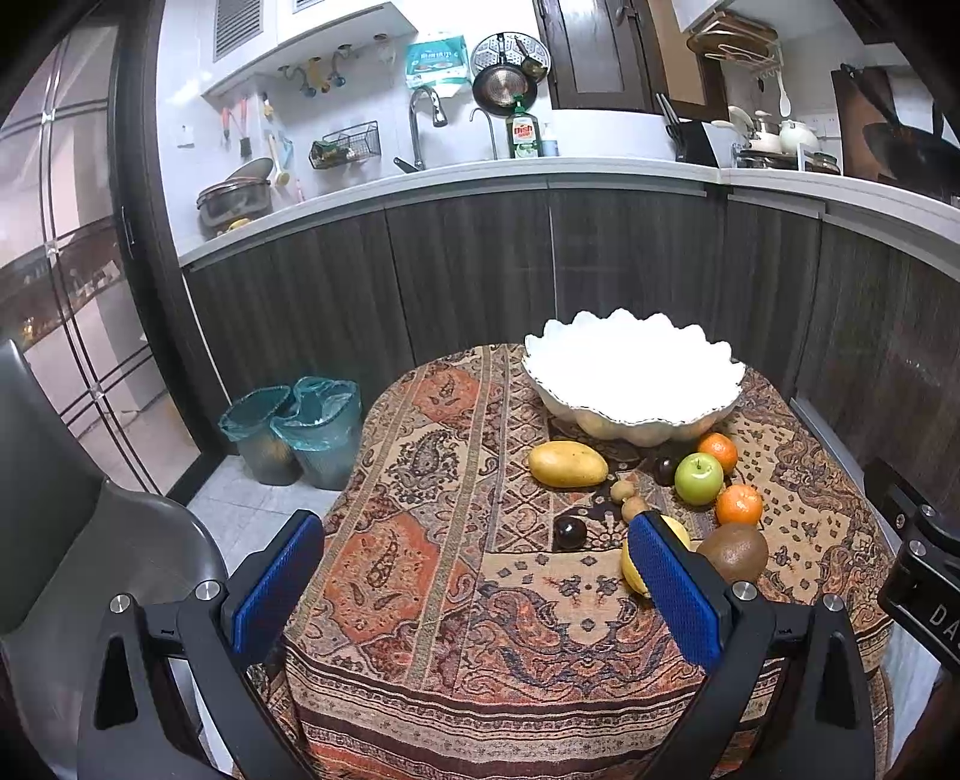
Query: Estimate the distance from the camera to the kiwi at pixel 735,548. Answer in inches. Reply in plain English.
Result: About 8.0 inches from the camera.
Query: Grasp planning: width of the mango at pixel 558,464 (inches)? Reply in plain English.
Result: I'd say 1.8 inches.
Query: Please tell me the depth of the teal bin at pixel 321,423 as seen from the camera. Answer in inches. Reply in plain English.
Result: 37.8 inches.
